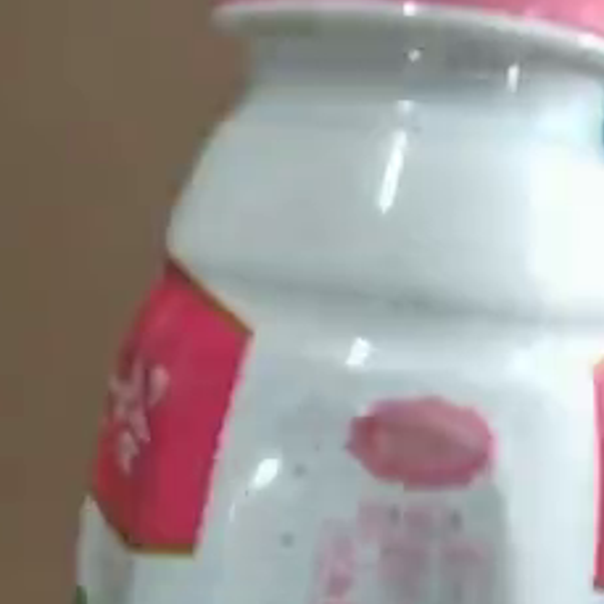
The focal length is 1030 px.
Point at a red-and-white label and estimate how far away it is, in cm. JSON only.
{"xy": [183, 349], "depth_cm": 8.6}
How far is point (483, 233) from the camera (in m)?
0.085
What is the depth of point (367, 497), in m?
0.084
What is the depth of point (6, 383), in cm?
29.9
